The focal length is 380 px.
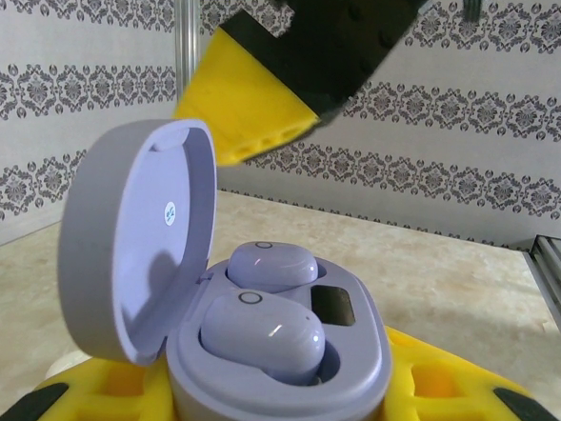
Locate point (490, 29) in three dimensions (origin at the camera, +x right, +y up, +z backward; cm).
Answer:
(33.9, 29.3, -60.3)

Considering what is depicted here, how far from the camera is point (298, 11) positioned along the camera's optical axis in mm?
156

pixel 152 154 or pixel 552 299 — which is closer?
pixel 152 154

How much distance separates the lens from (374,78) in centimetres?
69.1

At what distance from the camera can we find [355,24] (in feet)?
0.461

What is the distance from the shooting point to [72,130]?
1.942 ft

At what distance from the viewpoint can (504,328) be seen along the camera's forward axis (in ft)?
1.391

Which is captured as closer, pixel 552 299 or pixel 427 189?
pixel 552 299

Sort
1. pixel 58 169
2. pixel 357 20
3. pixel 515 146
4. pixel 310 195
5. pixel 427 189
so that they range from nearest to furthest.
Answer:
1. pixel 357 20
2. pixel 58 169
3. pixel 515 146
4. pixel 427 189
5. pixel 310 195

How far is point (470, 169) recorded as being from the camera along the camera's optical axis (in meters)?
0.682

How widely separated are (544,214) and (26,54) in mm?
857

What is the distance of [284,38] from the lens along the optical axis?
165 mm

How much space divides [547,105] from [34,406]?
0.754 metres

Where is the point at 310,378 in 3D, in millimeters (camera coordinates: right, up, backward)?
(5, -27, -60)

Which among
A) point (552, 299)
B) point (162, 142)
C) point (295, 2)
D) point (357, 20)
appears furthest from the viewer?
point (552, 299)

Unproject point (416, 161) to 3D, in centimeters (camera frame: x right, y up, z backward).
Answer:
(25.8, 9.3, -71.1)

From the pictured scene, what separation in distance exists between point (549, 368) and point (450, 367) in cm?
40.3

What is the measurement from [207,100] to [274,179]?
0.684 m

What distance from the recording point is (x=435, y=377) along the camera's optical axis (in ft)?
0.227

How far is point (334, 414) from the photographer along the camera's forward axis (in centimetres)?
5.2

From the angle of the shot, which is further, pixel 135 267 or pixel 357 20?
pixel 357 20

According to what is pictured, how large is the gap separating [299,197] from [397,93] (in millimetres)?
289

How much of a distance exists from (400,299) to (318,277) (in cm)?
40.7
